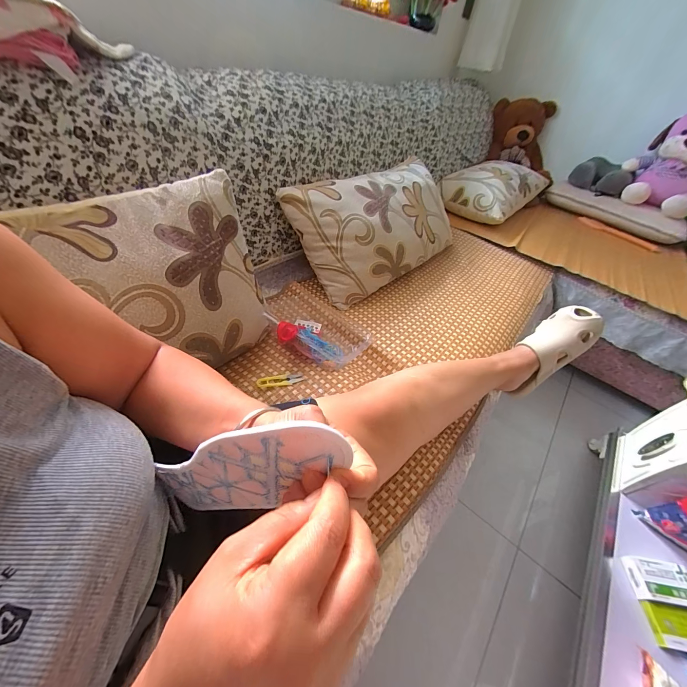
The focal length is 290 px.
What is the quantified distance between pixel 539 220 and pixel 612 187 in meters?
0.48

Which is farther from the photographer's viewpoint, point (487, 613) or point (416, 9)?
point (416, 9)

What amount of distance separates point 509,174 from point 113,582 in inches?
71.62

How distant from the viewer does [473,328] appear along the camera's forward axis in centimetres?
80.8

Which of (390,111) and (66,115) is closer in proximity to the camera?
(66,115)

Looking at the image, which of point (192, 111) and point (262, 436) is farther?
point (192, 111)

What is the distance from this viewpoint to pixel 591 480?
1097mm

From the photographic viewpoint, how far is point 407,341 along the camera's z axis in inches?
29.19

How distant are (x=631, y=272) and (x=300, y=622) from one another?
1659mm

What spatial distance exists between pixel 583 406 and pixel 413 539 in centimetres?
130.7

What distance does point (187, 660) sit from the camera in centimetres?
12.0

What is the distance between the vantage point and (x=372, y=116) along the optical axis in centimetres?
98.6

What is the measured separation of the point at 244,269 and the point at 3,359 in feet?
1.39

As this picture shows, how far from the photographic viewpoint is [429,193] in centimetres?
101.6

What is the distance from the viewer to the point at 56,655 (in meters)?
0.16

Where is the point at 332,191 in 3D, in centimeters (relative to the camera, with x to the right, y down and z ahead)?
(-3.1, -40.4, 78.0)

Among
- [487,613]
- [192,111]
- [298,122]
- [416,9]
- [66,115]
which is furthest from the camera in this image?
[416,9]

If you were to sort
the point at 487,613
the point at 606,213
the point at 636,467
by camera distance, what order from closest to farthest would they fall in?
the point at 636,467 → the point at 487,613 → the point at 606,213

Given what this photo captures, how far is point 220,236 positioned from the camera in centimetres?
52.9

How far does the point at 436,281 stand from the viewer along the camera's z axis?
3.110 ft

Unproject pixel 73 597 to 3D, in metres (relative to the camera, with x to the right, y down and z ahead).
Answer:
(-0.156, 0.147, 0.170)

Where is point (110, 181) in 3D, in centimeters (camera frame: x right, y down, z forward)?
(-40.7, -28.5, 51.3)

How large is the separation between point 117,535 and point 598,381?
1.71m
